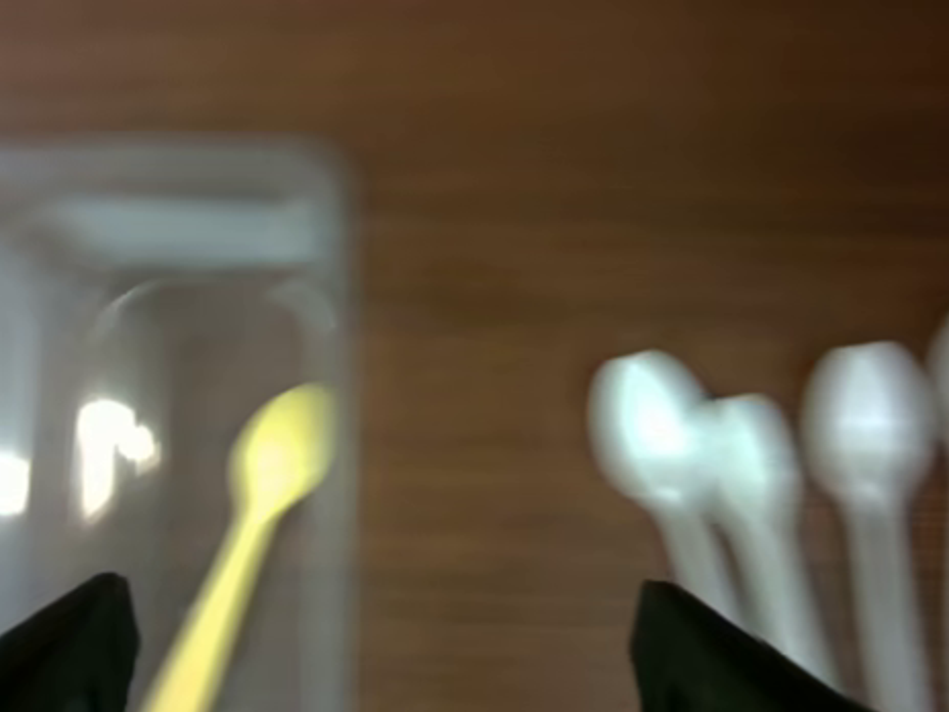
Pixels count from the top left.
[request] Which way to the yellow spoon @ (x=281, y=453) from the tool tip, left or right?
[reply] left
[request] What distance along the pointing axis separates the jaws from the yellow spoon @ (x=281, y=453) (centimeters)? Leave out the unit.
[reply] 16.4
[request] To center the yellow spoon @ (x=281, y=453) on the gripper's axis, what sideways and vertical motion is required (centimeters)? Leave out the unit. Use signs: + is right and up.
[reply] [-4.3, -7.7]
